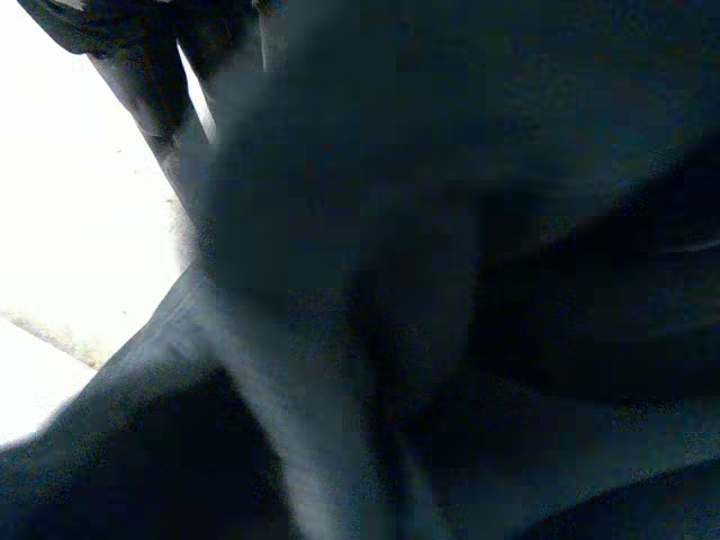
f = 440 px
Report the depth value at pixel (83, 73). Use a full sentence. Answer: Looking through the camera, pixel (83, 73) is about 39.5 cm away.
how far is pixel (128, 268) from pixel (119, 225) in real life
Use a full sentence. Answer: Pixel (128, 268) lies at a distance from pixel (119, 225) of about 4.0 cm.
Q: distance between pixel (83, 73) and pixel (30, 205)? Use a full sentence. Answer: The segment joining pixel (83, 73) and pixel (30, 205) has a length of 12.8 cm.
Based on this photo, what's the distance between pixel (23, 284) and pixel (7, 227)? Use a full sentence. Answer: The real-world distance between pixel (23, 284) and pixel (7, 227) is approximately 5.1 cm.
